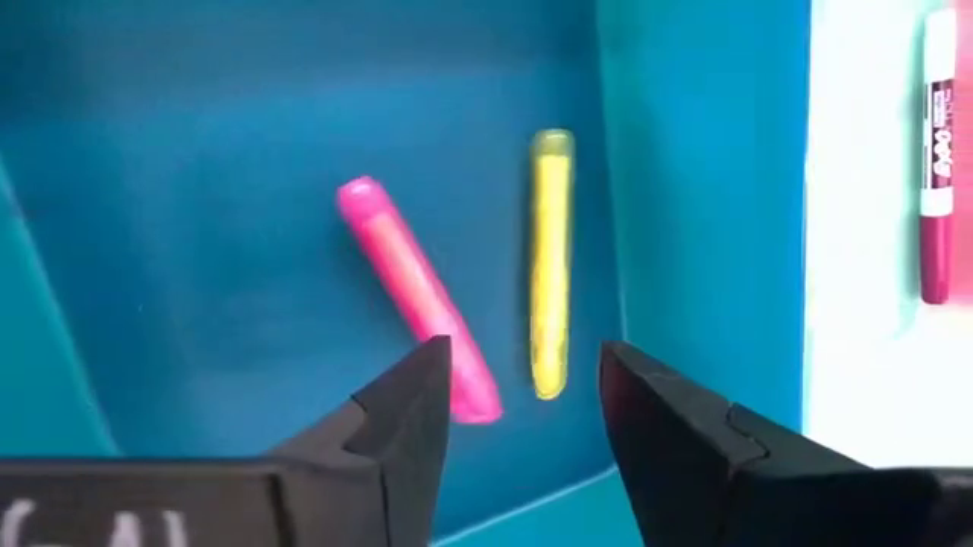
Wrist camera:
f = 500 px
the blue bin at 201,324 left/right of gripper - left
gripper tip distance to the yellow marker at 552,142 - 0.079 m
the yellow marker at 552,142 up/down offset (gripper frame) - up 0.042 m
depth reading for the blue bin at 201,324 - 0.134 m
